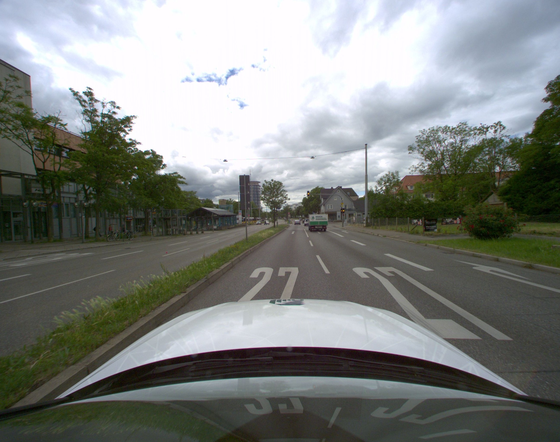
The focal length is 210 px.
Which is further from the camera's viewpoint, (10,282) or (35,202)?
(35,202)

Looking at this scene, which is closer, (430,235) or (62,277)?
(62,277)

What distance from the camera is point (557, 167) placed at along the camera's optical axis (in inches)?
825

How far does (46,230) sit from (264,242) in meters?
29.8

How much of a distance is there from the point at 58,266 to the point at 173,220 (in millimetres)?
19331

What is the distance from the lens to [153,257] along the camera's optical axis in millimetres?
10246

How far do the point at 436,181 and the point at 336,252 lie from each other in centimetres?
3366

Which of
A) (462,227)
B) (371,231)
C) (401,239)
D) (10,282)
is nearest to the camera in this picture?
(10,282)

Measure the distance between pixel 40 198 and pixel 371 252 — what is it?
35.7m

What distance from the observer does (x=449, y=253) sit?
864 centimetres

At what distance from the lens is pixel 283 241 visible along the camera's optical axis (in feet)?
47.3

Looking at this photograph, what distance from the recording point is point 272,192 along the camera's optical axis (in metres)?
30.2

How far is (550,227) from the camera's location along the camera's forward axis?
45.4 feet

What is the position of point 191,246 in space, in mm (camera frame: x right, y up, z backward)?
(-6540, -1863, -14752)

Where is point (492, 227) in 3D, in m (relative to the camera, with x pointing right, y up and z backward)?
(9.57, -0.35, -9.61)

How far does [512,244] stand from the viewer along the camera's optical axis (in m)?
8.02

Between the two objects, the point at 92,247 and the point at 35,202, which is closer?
the point at 92,247

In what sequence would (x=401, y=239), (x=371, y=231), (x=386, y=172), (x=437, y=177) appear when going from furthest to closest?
(x=437, y=177)
(x=386, y=172)
(x=371, y=231)
(x=401, y=239)

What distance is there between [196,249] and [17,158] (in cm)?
2751

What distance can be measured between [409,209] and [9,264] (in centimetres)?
3531

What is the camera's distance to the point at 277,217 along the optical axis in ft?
119

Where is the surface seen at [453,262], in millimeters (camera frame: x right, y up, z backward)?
(5581, -1395, -6909)

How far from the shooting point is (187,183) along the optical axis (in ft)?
125
